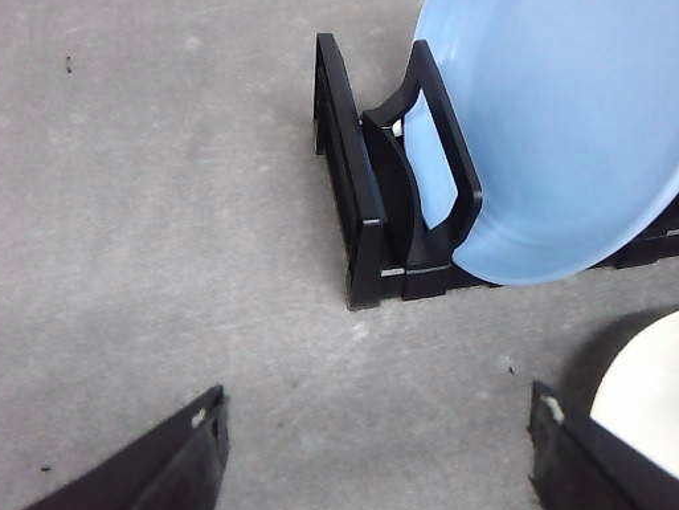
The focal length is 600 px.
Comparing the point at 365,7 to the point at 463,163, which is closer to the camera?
the point at 463,163

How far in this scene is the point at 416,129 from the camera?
350 mm

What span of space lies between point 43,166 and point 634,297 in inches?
13.58

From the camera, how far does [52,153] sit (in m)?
0.362

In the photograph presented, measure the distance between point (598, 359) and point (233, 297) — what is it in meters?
0.196

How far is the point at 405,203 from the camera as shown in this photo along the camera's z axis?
328 millimetres

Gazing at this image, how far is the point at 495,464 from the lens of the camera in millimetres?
281

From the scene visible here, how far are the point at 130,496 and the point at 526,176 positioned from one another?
10.35 inches

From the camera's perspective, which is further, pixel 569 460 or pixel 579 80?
pixel 579 80

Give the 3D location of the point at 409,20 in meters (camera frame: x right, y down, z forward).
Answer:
(0.052, -0.174, 0.445)

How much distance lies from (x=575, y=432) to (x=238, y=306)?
0.235 m

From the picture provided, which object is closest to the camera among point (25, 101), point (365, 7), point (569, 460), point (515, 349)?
point (569, 460)

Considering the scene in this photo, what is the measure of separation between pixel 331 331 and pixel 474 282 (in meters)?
0.084

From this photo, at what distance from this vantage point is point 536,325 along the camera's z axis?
1.053 ft

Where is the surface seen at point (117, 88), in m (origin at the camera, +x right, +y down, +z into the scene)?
(-0.139, -0.105, 0.392)

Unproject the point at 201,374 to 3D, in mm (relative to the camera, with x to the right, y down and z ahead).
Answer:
(-66, 58, 297)

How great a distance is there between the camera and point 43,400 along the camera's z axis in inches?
11.30

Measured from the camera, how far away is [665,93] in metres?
0.219

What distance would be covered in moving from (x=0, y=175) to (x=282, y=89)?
172mm

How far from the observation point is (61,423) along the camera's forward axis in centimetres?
28.2

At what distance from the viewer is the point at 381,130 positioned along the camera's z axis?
343mm

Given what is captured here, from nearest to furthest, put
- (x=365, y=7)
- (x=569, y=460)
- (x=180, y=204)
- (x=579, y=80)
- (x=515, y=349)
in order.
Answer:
(x=569, y=460) → (x=579, y=80) → (x=515, y=349) → (x=180, y=204) → (x=365, y=7)

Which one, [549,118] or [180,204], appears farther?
[180,204]
